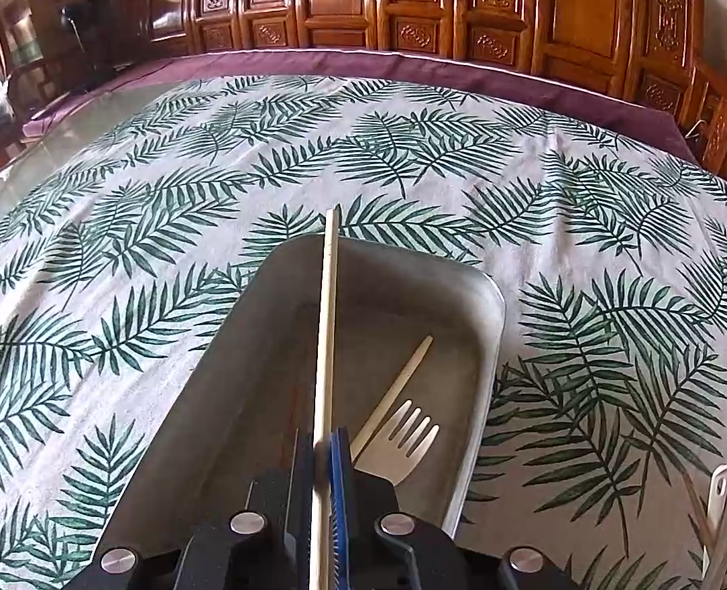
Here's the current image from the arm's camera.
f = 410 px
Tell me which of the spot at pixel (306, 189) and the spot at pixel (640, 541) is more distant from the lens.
spot at pixel (306, 189)
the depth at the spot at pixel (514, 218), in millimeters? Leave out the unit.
318
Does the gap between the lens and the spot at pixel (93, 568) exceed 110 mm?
No.
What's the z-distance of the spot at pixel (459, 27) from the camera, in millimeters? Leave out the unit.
954
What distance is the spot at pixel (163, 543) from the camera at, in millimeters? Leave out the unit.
145
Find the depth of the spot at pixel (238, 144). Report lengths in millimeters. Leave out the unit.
421
